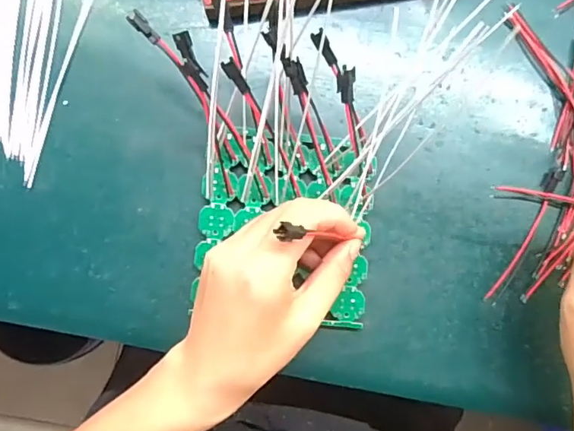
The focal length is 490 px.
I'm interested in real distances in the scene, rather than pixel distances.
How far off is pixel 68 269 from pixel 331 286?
0.166 m

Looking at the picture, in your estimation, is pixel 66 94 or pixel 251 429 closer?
pixel 66 94

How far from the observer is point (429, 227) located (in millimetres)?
319

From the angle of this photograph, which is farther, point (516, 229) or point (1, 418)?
point (1, 418)

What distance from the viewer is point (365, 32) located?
0.323 meters

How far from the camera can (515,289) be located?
315 millimetres

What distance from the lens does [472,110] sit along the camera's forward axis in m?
0.322

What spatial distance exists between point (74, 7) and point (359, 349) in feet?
0.939

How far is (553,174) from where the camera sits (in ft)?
1.033

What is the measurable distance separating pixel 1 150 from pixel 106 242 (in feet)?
0.280

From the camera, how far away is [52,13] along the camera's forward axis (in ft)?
1.057

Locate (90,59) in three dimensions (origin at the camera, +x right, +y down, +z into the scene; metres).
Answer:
(-0.124, -0.099, 0.321)

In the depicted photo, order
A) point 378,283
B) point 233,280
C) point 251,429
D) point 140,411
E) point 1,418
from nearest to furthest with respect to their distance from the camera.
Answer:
point 233,280 < point 140,411 < point 378,283 < point 251,429 < point 1,418

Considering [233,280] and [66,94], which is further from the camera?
[66,94]

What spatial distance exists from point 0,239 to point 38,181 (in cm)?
4.3

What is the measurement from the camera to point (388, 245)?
318 millimetres

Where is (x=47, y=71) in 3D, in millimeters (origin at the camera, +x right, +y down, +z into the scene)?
(-151, -92, 322)

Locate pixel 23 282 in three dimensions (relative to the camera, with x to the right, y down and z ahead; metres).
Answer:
(-0.163, 0.042, 0.314)

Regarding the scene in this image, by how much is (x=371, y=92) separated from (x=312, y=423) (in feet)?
0.857

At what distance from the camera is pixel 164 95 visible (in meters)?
0.314

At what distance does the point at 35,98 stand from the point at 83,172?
0.055m

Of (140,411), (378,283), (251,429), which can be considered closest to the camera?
(140,411)

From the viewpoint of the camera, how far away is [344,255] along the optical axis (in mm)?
283
